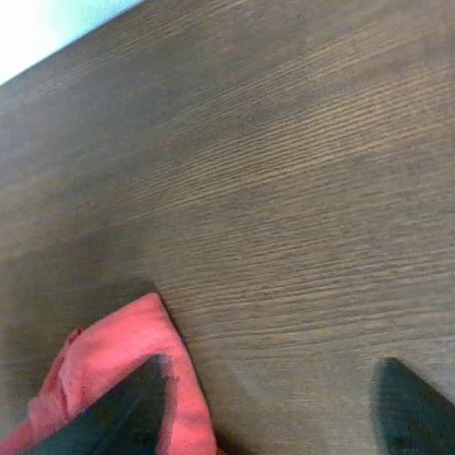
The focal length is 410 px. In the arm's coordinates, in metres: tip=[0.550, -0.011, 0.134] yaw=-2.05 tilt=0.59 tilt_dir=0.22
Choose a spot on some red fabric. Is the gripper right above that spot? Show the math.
Red fabric: at (108, 348)
Where the gripper would land: (376, 293)
Offset right in the picture: about -0.176 m
Offset up in the picture: about -0.046 m
Picture right, in the arm's axes = (cos(yaw), sin(yaw)) = (cos(-2.05), sin(-2.05)) = (-0.461, -0.887)
Picture up, in the arm's axes = (-sin(yaw), cos(yaw)) = (0.887, -0.461)
Move = offset right * picture right + offset up * picture up = -0.176 * (-0.461, -0.887) + (-0.046) * (0.887, -0.461) = (0.040, 0.177) m
New position = tip + move = (0.550, -0.011) + (0.040, 0.177) = (0.590, 0.166) m
Distance to move = sqrt(0.040^2 + 0.177^2) = 0.181 m
Lined up (within 0.02 m)? 0.181 >= 0.02, so no
